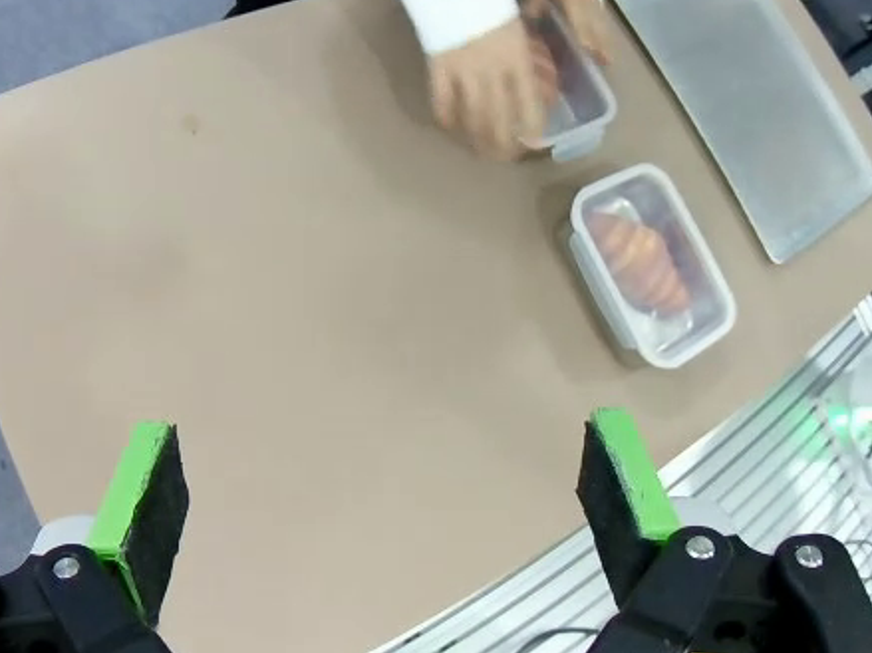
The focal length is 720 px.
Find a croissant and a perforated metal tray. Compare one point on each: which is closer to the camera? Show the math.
Croissant: pixel (636, 255), depth ≈ 68.0 cm
Perforated metal tray: pixel (769, 120), depth ≈ 85.6 cm
Comparison: 68.0 < 85.6
Closer: croissant
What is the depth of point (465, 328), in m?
0.655
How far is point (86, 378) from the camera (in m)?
0.558
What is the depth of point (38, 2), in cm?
160.0
